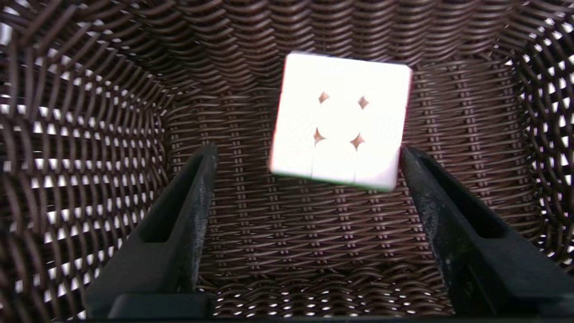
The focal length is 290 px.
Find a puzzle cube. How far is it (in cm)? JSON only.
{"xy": [340, 121], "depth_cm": 14.1}
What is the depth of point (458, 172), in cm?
19.0
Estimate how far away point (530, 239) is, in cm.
18.2
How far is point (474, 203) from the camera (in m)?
0.09
